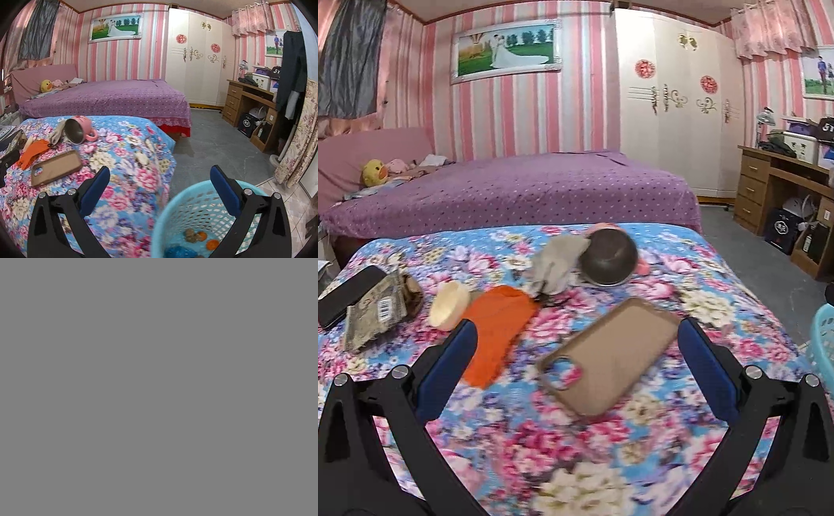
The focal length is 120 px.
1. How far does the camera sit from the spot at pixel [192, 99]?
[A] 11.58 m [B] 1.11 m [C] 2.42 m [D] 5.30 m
C
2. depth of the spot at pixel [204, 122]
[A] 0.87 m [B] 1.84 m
B
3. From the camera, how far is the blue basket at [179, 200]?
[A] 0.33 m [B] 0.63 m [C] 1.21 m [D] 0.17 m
D
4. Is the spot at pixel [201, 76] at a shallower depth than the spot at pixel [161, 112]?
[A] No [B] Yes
A
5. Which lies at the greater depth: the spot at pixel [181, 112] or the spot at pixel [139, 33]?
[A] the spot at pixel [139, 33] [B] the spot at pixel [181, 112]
A
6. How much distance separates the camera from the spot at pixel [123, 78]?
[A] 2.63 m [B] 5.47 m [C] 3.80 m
A
